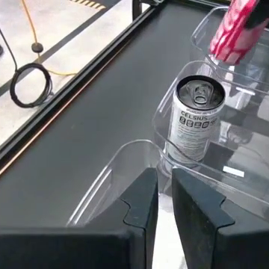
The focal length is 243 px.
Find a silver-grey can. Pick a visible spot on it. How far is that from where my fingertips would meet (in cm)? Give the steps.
Where the fingertips would meet: at (168, 179), depth ≈ 11.0 cm
Silver-grey can: at (198, 120), depth ≈ 26.2 cm
Forward = object depth - fingertip depth = 26.2 - 11.0 = 15.2 cm
Right of the fingertips ≈ 4.6 cm
Down from the fingertips ≈ -3.6 cm
Distance = √(forward² + right² + down²) = √(15.2² + 4.6² + (-3.6)²) = 16.3 cm
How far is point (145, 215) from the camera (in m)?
0.064
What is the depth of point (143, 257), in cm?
5.8
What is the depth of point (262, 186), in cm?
37.6
